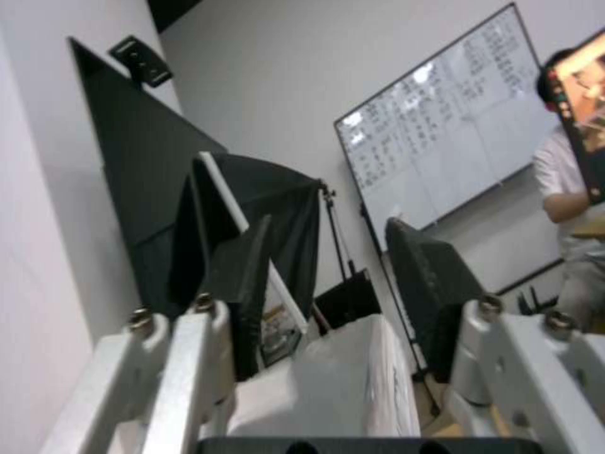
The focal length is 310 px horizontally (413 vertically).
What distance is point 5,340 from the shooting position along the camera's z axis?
0.792 m

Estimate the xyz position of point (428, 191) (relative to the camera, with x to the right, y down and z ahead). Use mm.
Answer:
(938, -215, 2333)

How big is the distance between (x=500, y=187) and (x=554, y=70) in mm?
1816

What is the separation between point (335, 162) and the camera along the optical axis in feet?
8.564

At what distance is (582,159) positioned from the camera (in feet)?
2.970

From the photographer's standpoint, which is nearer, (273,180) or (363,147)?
(273,180)

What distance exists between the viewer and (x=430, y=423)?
2089mm

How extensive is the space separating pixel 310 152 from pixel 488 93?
1.393 metres

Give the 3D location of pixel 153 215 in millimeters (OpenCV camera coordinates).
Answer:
(-405, -28, 819)

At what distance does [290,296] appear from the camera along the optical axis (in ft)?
3.964

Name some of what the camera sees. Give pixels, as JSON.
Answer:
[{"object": "bag", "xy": [328, 378]}]

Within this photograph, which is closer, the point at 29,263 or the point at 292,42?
the point at 29,263

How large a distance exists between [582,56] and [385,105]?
1.554 metres

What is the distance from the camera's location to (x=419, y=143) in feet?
7.679

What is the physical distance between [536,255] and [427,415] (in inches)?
53.41

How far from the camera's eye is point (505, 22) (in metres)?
2.256

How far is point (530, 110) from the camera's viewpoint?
7.293ft

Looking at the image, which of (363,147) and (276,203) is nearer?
(276,203)
